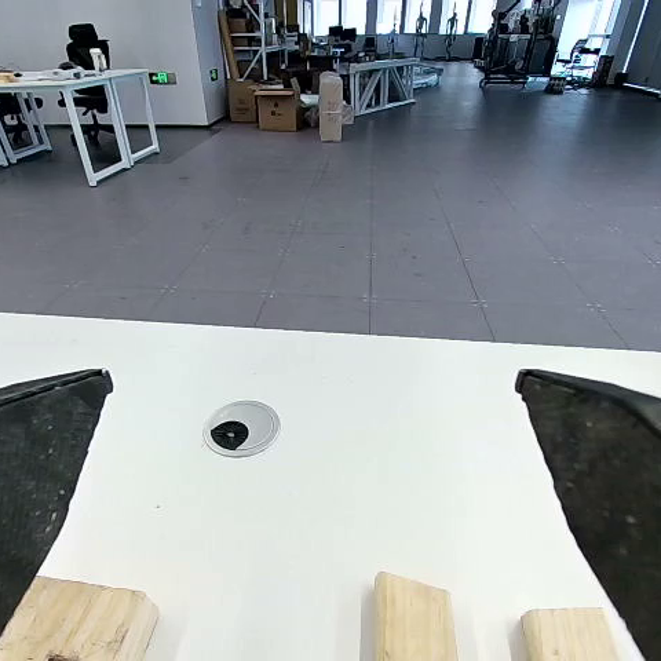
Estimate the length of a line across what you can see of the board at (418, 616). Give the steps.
Physical span ≈ 3.6 cm
Edges: (376, 616), (452, 616)
Apparent span = 452 − 376 = 76 px
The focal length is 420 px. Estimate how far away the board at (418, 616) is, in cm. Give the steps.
Distance from the camera = focal length × physical span / apparent span = 420 × 3.6 / 76 = 19.9 cm
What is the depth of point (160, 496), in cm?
27.5
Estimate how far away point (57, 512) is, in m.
0.079
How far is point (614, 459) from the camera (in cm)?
6.7
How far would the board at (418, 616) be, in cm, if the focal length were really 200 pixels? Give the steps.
Distance from the camera = focal length × physical span / apparent span = 200 × 3.6 / 76 = 9.5 cm
